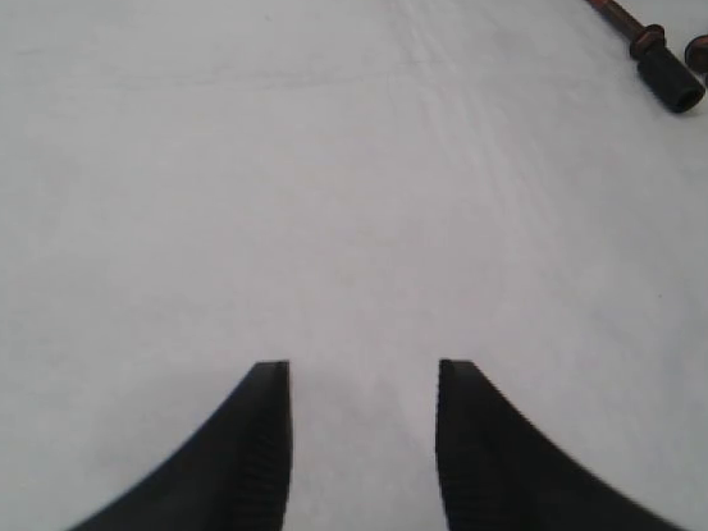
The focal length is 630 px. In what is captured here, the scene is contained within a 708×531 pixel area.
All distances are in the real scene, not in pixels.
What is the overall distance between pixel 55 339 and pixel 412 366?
11.6cm

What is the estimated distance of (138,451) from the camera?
18.8cm

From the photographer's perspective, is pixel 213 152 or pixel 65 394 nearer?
pixel 65 394

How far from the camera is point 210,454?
0.276 feet

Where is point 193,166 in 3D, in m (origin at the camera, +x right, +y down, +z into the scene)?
(-0.065, -0.040, 0.255)

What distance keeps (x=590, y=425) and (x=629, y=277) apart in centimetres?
7.0

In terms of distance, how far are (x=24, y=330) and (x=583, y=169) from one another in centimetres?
23.2

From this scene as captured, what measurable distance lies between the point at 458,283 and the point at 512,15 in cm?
19.1

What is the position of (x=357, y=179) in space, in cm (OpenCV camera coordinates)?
(0.2, -3.6, 26.3)

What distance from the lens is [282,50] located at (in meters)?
0.305

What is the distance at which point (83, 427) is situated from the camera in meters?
0.190

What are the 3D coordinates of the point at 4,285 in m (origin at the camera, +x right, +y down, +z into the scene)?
(-0.116, 0.007, 0.213)

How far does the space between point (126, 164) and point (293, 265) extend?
0.265 ft

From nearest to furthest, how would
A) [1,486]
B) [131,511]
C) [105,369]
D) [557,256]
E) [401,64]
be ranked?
[131,511] → [1,486] → [105,369] → [557,256] → [401,64]

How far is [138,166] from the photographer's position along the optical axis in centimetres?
25.1

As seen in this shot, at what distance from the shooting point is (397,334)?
0.222 meters

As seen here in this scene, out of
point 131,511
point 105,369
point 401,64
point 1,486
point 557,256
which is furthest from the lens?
point 401,64

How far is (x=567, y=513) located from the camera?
0.070 metres

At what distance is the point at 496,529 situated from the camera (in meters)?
0.081

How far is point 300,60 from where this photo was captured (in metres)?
0.303

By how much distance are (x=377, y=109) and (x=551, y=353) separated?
0.135 metres

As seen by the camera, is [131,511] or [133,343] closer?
[131,511]
